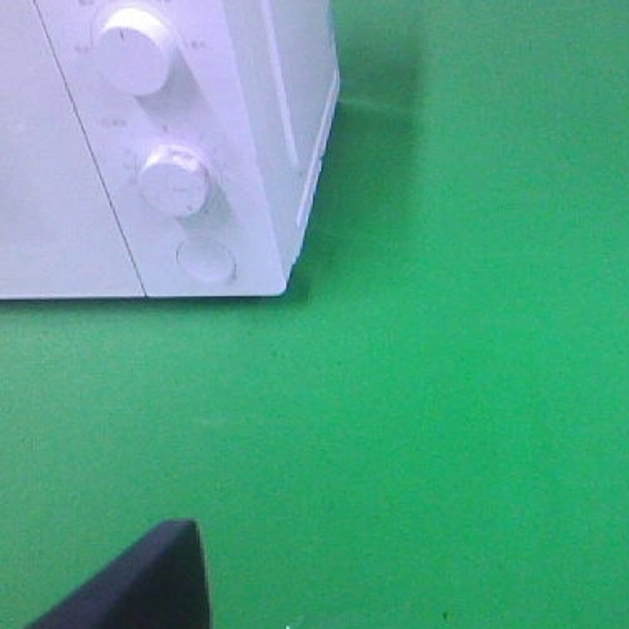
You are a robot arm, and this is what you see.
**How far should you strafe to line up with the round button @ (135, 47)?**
left: 135 millimeters

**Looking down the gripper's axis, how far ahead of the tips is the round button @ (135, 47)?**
about 335 millimeters

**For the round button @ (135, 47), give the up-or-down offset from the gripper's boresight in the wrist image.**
up: 66 millimeters

